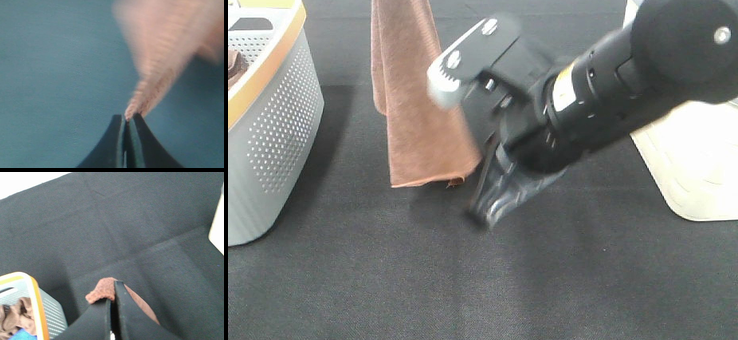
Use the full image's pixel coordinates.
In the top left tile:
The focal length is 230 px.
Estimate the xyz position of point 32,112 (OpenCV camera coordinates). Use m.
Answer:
(-0.091, 0.033, 0.283)

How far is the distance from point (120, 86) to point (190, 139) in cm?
10.4

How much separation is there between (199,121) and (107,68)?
129 mm

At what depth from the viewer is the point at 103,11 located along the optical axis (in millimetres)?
304

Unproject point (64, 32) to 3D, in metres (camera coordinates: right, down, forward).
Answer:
(-0.060, -0.065, 0.298)

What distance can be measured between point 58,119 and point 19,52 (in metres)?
0.096

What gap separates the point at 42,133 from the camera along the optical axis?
278 millimetres

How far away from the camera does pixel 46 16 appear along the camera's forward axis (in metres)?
0.301

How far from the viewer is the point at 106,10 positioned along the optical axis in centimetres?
30.4

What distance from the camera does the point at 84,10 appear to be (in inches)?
11.94

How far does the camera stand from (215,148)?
278 millimetres

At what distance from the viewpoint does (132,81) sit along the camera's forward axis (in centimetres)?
28.9

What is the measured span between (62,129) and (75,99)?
0.117ft

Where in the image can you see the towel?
[172,45]

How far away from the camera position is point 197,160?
10.85 inches
